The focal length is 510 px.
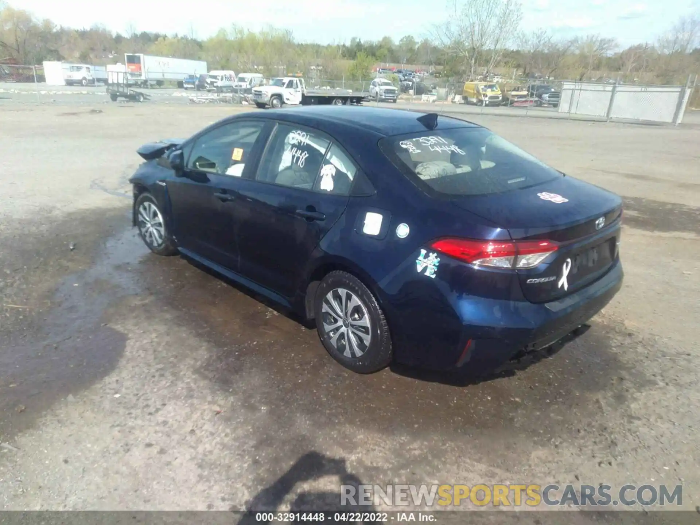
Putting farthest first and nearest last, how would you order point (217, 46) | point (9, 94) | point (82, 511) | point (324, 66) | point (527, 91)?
1. point (217, 46)
2. point (324, 66)
3. point (527, 91)
4. point (9, 94)
5. point (82, 511)

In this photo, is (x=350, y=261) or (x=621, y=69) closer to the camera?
(x=350, y=261)

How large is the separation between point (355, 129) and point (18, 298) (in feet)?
11.1

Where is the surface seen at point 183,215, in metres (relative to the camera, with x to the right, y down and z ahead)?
(-1.55, -0.44, 4.75)

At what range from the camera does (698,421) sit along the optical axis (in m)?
3.09

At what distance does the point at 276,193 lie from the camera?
3723mm

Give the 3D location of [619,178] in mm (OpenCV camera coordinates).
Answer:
(5546, -1731, 10523)

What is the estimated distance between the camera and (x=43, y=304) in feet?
14.5

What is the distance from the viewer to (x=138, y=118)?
71.3 ft

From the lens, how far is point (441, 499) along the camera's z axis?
99.3 inches

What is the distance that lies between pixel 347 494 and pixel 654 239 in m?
5.78

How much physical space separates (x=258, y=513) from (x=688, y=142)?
2022 cm

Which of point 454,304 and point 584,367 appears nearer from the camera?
point 454,304

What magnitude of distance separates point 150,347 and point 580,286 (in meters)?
2.98

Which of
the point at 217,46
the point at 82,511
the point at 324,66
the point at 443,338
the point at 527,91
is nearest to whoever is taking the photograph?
the point at 82,511

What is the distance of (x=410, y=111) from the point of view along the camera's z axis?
4.24 meters

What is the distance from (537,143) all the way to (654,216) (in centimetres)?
951

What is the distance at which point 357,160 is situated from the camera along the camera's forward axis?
3.30 m

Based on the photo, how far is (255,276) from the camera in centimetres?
407

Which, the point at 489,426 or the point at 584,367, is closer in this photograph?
the point at 489,426

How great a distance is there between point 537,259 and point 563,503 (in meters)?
1.23

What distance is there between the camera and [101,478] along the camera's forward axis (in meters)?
2.57

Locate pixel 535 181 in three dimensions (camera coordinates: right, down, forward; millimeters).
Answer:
(1238, -541, 3404)
